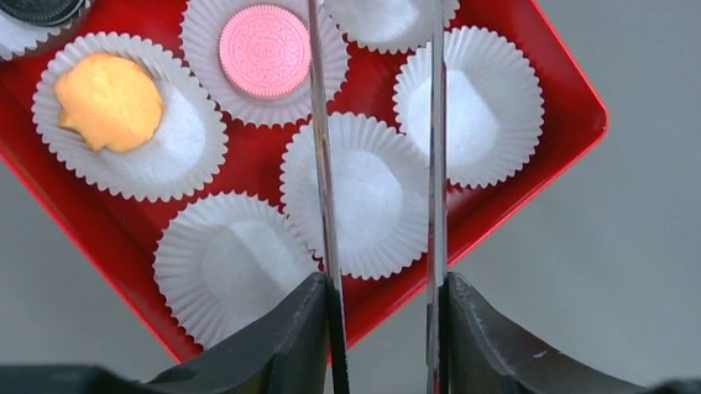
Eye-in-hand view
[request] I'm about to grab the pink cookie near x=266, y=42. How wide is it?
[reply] 4.3 cm.
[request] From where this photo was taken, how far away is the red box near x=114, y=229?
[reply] 20.8 cm.
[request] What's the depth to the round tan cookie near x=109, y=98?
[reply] 20.9 cm.
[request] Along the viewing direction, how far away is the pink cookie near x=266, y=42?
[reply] 23.1 cm.
